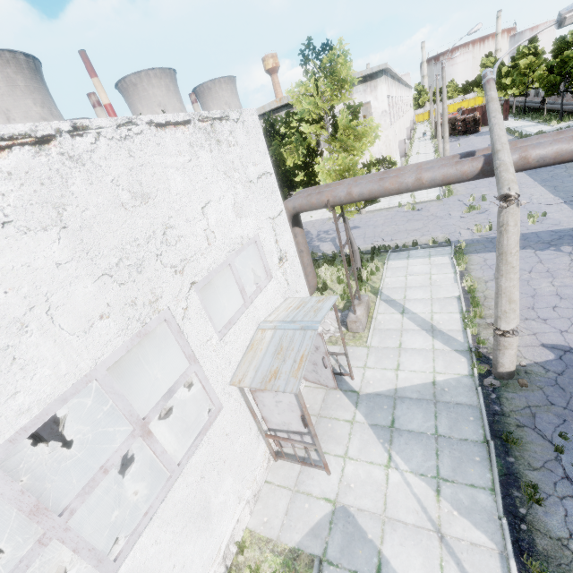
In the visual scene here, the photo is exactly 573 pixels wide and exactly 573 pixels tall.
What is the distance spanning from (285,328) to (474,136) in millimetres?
49841

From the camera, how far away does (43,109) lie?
246 feet

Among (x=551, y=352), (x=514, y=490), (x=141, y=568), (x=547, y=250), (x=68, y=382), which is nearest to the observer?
(x=68, y=382)

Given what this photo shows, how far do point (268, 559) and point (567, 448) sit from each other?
649 cm

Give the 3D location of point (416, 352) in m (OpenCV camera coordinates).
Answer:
(4.22, 2.13, 9.27)

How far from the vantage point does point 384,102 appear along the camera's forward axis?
2481 centimetres

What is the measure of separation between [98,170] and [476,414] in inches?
361

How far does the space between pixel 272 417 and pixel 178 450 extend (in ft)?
11.5

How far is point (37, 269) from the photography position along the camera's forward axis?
3.23 metres

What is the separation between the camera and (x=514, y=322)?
687cm

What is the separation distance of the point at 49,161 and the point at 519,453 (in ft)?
31.5

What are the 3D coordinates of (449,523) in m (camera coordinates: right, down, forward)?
(3.08, 4.47, 5.40)

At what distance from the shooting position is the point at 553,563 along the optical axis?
180 inches

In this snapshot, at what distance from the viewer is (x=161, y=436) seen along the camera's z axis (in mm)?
9078

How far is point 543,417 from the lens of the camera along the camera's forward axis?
6445mm

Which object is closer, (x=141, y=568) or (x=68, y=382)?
(x=68, y=382)

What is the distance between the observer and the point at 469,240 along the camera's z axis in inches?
583

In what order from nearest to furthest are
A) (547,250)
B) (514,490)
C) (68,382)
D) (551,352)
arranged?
(68,382), (514,490), (551,352), (547,250)

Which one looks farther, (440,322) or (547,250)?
(547,250)

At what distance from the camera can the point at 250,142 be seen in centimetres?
728

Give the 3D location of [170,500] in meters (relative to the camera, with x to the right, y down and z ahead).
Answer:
(-1.87, 3.46, 4.62)

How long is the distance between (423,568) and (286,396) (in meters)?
3.72

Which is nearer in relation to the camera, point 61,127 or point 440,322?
point 61,127
